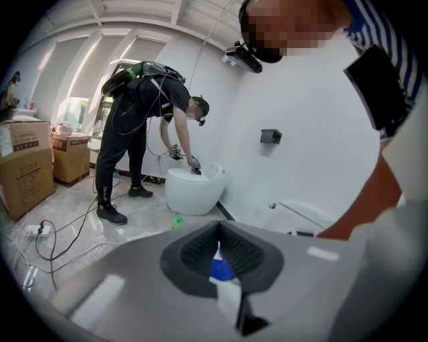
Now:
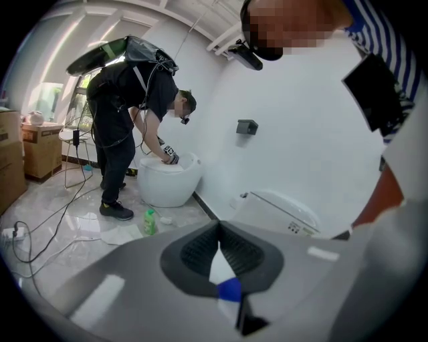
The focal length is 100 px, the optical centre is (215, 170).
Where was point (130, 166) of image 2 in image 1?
[154, 174]
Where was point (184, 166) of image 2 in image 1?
[209, 176]
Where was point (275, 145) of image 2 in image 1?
[301, 154]
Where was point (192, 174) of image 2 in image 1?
[217, 184]
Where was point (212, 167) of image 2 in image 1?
[236, 176]
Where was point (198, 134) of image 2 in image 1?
[220, 144]
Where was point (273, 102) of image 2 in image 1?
[294, 110]
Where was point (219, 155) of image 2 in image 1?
[243, 165]
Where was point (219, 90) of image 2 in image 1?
[238, 100]
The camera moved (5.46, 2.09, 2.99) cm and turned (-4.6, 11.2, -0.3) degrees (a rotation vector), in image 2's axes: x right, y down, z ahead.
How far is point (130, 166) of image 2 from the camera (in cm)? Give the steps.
In image 1: (154, 174)
Lens distortion: too large to triangulate
Depth by eye ≈ 129.6 cm
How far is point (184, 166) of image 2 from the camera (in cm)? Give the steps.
In image 1: (209, 176)
Lens distortion: small
Corrected for the turn = (209, 176) rotated by (4.6, -11.2, 0.3) degrees = (189, 168)
Disparity in x = 189 − 184 = 5 px, too small to triangulate
Depth by eye ≈ 106.2 cm
